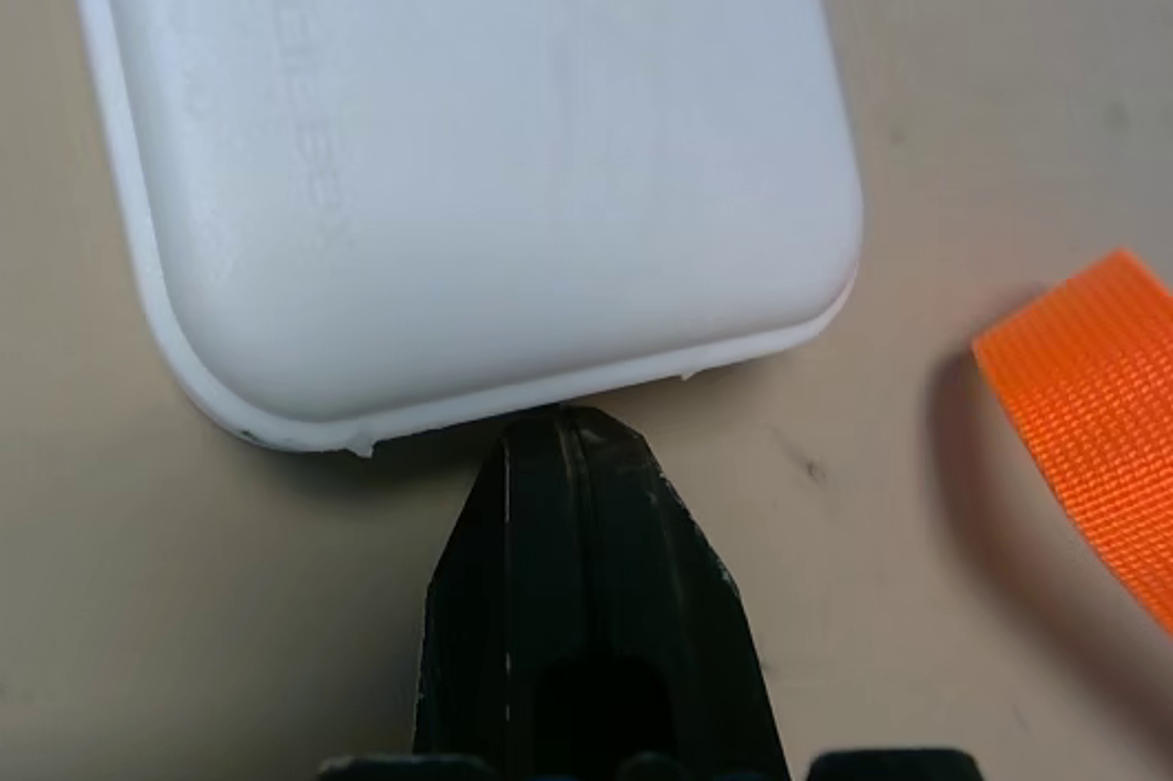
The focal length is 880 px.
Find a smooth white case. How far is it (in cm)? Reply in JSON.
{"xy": [479, 131], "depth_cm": 9.4}
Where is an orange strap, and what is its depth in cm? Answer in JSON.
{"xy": [1098, 372], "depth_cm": 12.6}
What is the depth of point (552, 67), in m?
0.097
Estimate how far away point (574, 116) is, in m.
0.097
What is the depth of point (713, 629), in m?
0.078
